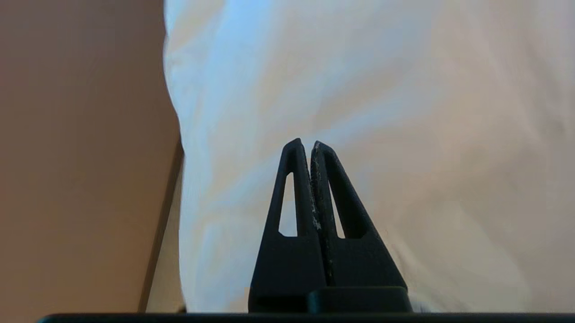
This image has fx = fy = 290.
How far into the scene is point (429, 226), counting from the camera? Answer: Approximately 0.238 m.
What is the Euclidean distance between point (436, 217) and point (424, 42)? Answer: That's roughly 0.141 m.
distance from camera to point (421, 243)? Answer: Looks like 0.243 m.
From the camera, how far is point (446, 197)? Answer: The camera is 0.227 m from point (446, 197).
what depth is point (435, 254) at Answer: Somewhere near 0.238 m.
